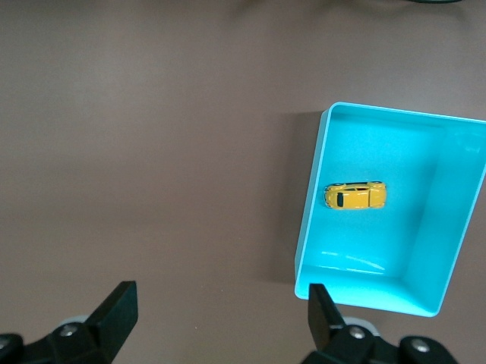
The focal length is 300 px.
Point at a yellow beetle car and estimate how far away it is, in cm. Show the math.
Location: (355, 196)
Opposite edges: (325, 198), (385, 194)
Size in the image = √((385 - 325)² + (198 - 194)²) = 60 px
Real size ≈ 10.5 cm
Depth = focal length · real size / size in the image = 300 · 10.5 / 60 = 52.5 cm
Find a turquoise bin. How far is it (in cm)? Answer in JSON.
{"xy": [456, 228], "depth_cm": 45.5}
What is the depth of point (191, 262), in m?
0.599
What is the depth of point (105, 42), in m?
0.508
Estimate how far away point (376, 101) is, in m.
0.506
